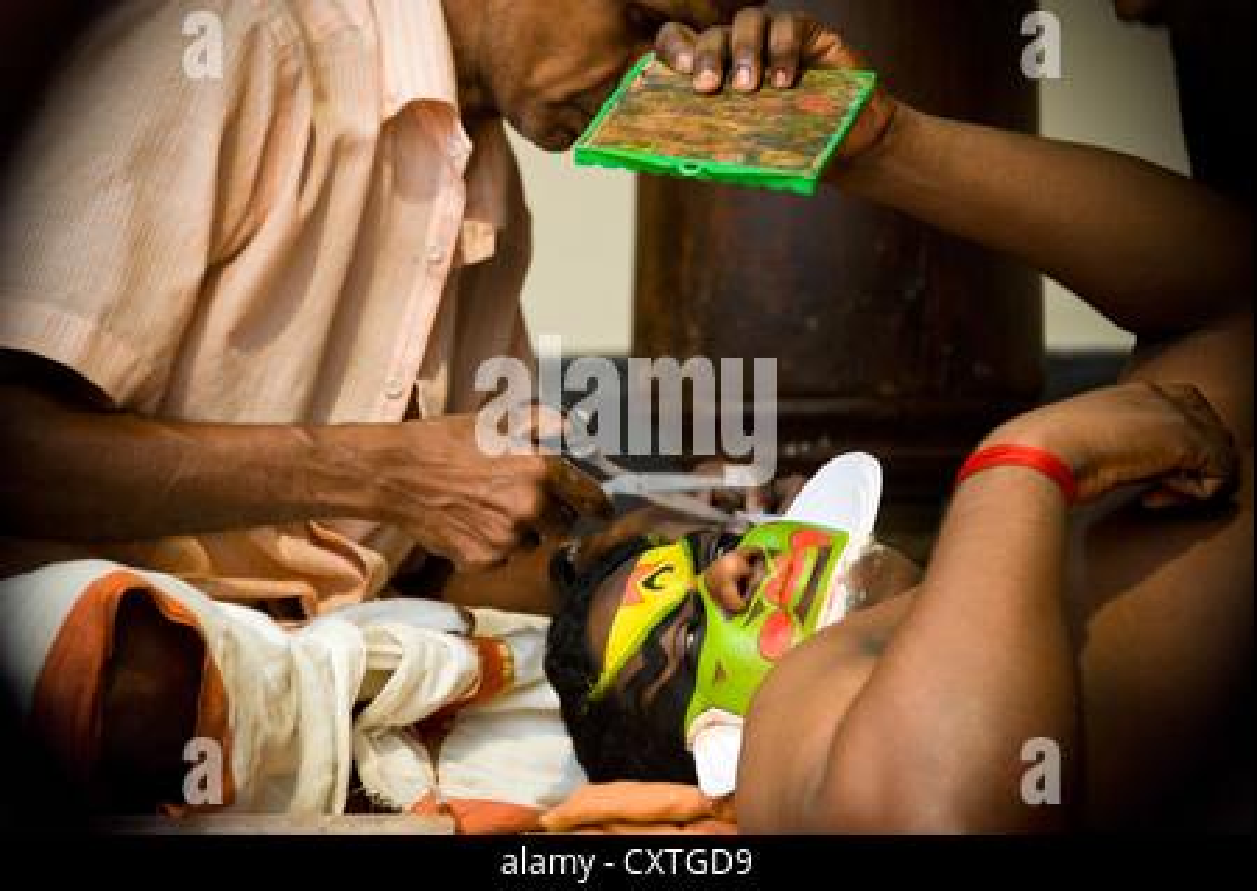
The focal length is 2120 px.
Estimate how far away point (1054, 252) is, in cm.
154.5
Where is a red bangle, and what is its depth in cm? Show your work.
Position in the image: (1023, 459)
Opposite edges: (970, 456), (1076, 481)
Span in pixels = √((1076 - 970)² + (481 - 456)²) = 109 px
True span ≈ 6.7 cm
Distance = focal length · true span / span in pixels = 2120 · 6.7 / 109 = 130.3 cm
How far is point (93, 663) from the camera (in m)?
1.465
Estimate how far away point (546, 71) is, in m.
1.956
